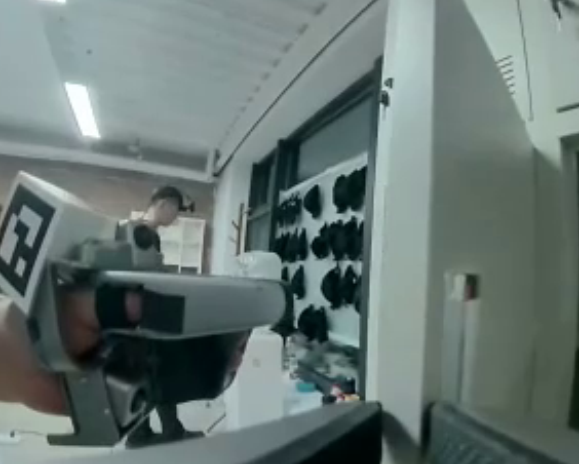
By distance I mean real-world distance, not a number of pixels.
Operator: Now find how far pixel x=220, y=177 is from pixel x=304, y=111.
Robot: It comes to 93.1 inches.
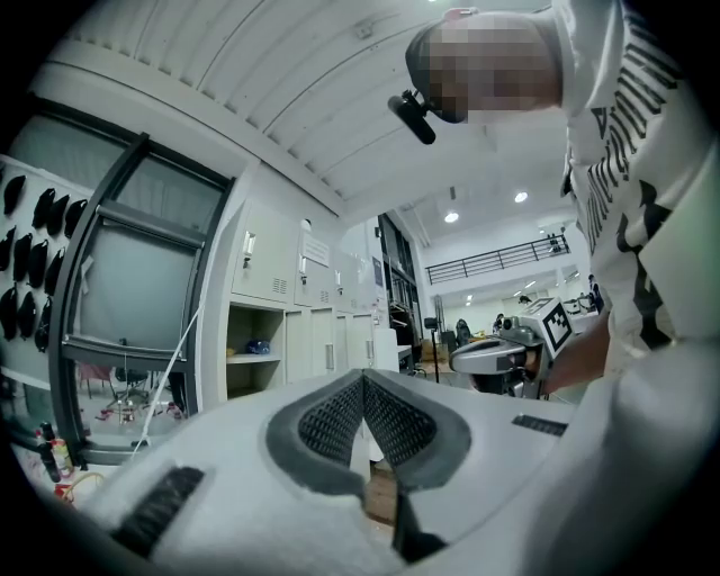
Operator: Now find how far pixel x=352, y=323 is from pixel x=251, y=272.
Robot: It comes to 22.2 inches.
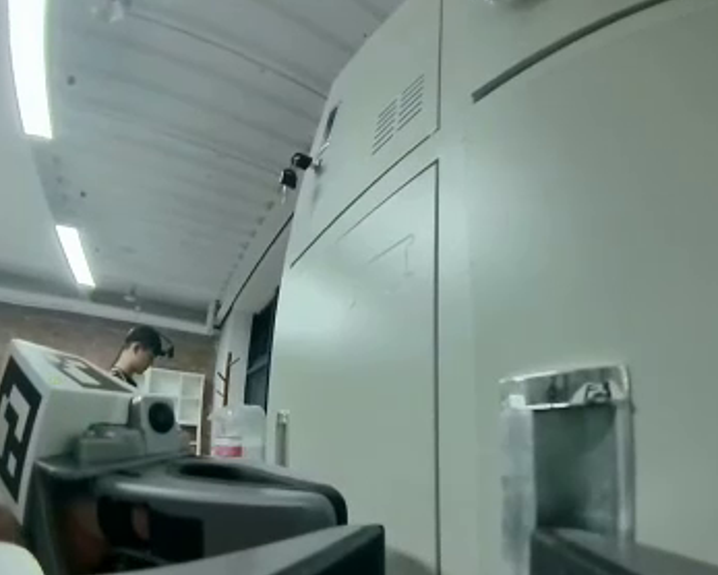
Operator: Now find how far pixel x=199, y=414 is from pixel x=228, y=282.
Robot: It comes to 70.0 inches.
